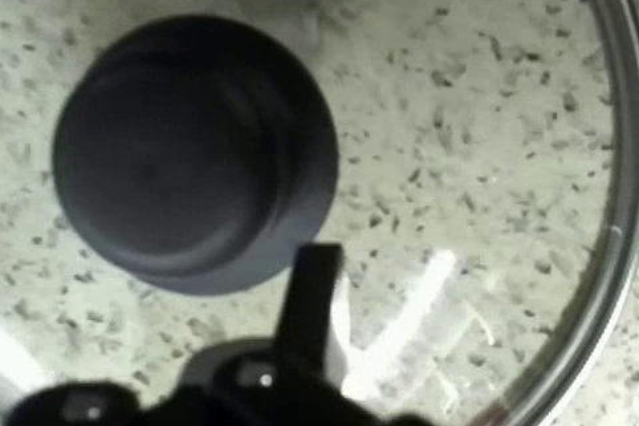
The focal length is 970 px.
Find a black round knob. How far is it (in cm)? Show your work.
Position in the image: (192, 134)
Endpoints: (79, 83), (318, 226)
Size in the image = sqrt((318 - 79)^2 + (226 - 83)^2) = 279 px
True size ≈ 5.3 cm
Depth = focal length * true size / size in the image = 970 * 5.3 / 279 = 18.4 cm
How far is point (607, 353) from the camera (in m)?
0.233
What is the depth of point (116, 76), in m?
0.175
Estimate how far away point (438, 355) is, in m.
0.234
